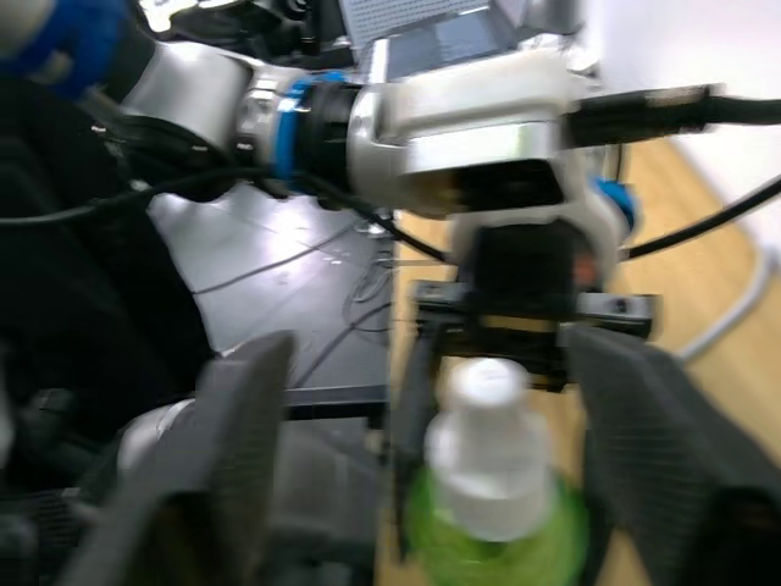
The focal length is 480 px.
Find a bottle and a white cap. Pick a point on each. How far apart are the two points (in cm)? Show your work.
Bottle: at (494, 519), depth ≈ 10.5 cm
White cap: at (486, 444), depth ≈ 10.2 cm
Offset across the image ≈ 1.8 cm
Depth offset = 10.5 - 10.2 = 0.3 cm
Straight-line distance = √(offset across the image² + depth offset²) = √(1.8² + 0.3²) = 1.8 cm
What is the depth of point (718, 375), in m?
0.312
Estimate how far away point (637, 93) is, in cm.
11.1
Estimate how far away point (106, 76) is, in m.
0.203
